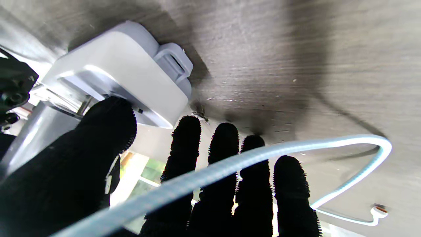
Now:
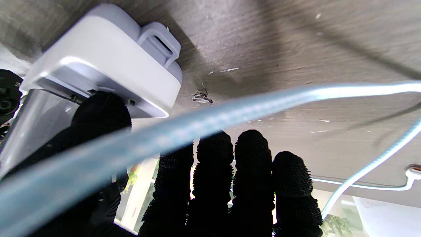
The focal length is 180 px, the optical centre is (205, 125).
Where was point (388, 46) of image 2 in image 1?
[346, 111]
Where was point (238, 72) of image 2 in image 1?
[232, 103]
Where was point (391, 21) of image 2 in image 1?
[346, 95]
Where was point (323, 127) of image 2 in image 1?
[300, 159]
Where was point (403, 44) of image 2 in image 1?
[357, 112]
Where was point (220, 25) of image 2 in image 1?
[221, 69]
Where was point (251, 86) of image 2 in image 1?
[241, 115]
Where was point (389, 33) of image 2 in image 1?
[346, 103]
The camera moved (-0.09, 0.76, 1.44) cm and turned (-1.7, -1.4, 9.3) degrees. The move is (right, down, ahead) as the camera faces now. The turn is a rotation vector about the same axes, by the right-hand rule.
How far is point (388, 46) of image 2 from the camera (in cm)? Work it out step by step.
Match in image 1: (346, 111)
Lens distortion: small
Corrected for the turn = (346, 111) rotated by (1.7, 1.4, -9.3) degrees = (349, 82)
Parallax in x = 349 − 388 = -39 px
Pixels from centre = 349 − 205 = 144 px
Depth = (focal length × move right − pixels from centre × move ahead) / parallax = (180 × (-0.09) − 144 × 1.44) / (-39) = (-16.2 − 207.36) / (-39) = -223.56 / (-39) = 5.7 cm
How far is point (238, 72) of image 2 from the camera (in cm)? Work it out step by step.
Match in image 1: (232, 103)
Lens distortion: small
Corrected for the turn = (232, 103) rotated by (1.7, 1.4, -9.3) degrees = (232, 93)
Parallax in y = 93 − 72 = 21 px
Pixels from centre = 93 − 125 = -32 px
Depth = (focal length × move down − pixels from centre × move ahead) / parallax = (180 × 0.76 − (-32) × 1.44) / 21 = (136.8 − (-46.08)) / 21 = 182.88 / 21 = 8.7 cm
